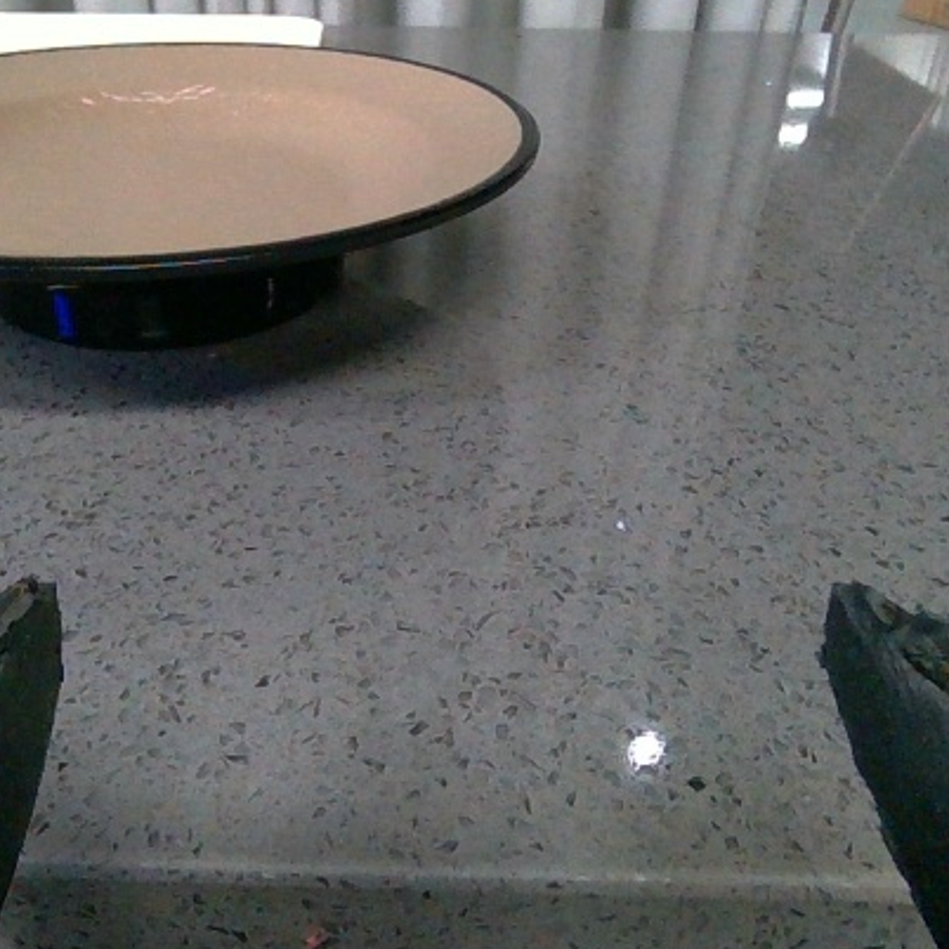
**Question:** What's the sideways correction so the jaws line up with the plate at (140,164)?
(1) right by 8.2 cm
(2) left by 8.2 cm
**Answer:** 2

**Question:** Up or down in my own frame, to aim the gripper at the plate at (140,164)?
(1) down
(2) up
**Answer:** 1

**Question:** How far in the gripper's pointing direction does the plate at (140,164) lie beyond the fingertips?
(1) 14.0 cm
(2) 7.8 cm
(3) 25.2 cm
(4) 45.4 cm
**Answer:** 3

